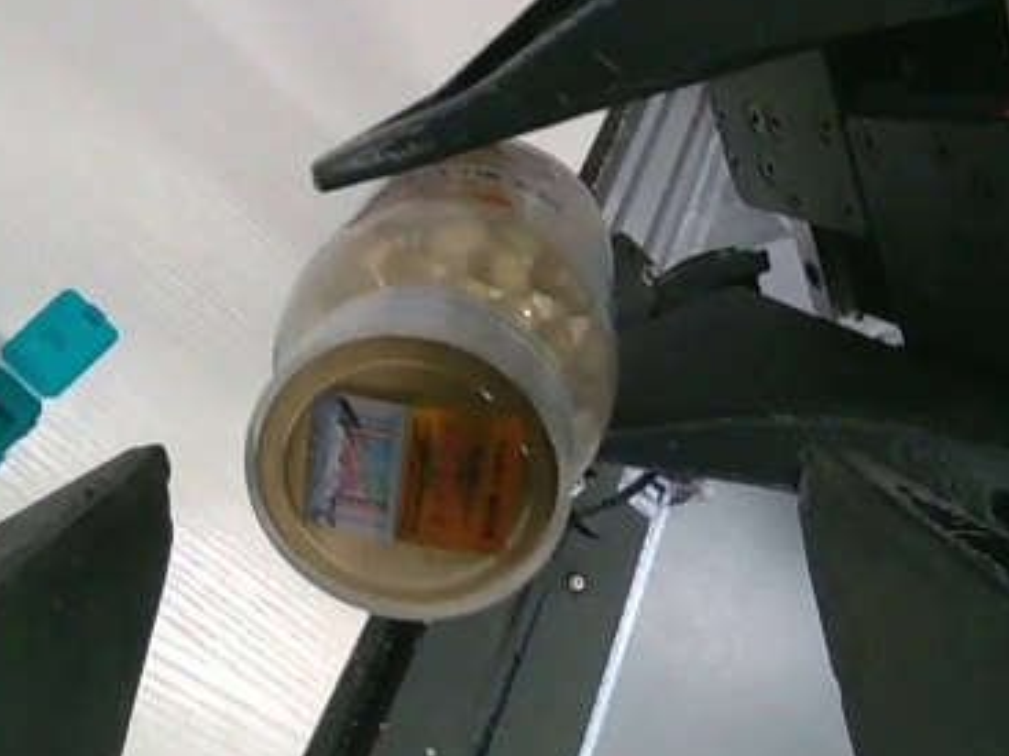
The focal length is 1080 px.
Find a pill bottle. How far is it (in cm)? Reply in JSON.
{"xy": [430, 413], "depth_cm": 12.8}
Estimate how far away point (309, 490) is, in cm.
13.1
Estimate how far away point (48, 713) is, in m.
0.108
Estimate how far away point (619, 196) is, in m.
0.733
